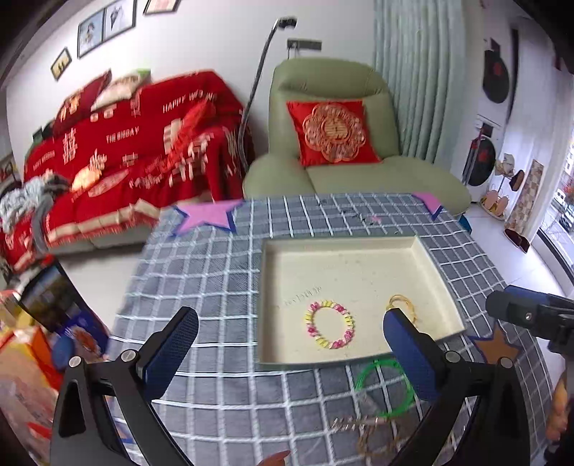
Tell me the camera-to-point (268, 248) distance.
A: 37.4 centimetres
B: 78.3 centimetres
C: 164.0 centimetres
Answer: A: 37.4 centimetres
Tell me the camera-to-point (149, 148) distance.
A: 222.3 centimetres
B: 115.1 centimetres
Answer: B: 115.1 centimetres
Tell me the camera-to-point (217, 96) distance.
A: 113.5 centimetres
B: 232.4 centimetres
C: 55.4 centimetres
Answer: A: 113.5 centimetres
